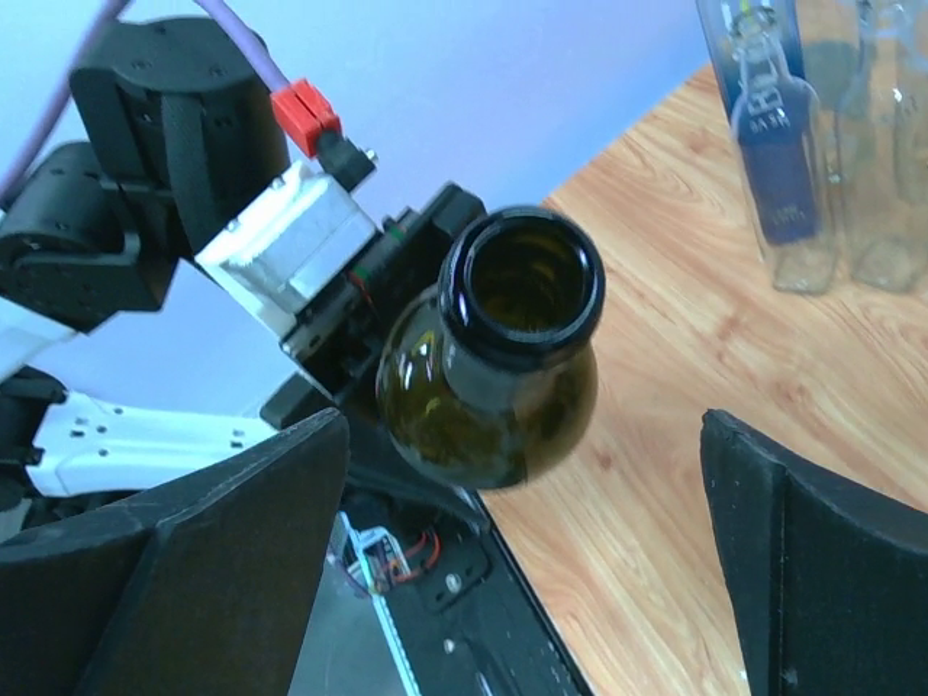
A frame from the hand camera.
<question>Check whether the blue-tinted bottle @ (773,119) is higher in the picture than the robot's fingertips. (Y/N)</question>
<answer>Y.</answer>
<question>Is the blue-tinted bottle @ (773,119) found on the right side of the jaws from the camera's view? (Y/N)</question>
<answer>Y</answer>
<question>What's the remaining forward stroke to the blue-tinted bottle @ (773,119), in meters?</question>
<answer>The blue-tinted bottle @ (773,119) lies ahead of the gripper tips, along the gripper axis, by 0.343 m.</answer>
